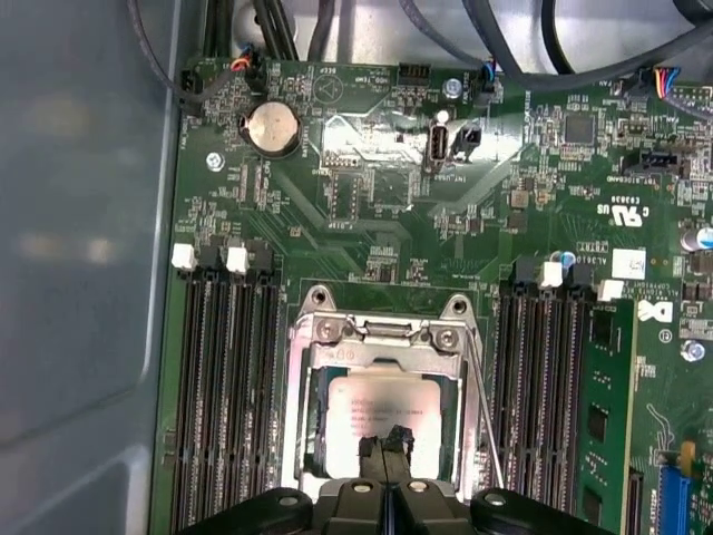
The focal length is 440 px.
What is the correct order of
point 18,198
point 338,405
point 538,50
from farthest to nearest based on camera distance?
point 538,50, point 338,405, point 18,198

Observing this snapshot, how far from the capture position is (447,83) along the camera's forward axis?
0.178 m

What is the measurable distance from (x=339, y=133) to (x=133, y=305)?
104 mm

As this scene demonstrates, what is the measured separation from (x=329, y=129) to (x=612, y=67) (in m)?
0.112

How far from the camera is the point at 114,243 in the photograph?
147mm

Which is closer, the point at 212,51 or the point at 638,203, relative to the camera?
the point at 638,203

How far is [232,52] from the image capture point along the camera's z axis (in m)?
0.200

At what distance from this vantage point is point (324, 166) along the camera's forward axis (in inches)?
7.11

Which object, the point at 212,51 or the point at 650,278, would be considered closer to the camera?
the point at 650,278

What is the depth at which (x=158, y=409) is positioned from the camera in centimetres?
17.9

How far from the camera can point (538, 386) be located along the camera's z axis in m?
0.172

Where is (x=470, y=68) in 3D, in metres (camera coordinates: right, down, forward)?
(0.047, -0.084, 0.180)

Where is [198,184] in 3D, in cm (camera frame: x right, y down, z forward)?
(-6.5, -3.7, 18.2)

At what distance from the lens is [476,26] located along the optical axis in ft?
0.455

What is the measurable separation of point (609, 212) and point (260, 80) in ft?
0.492

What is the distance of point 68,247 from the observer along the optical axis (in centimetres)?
12.5

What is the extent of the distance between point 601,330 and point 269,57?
0.585ft
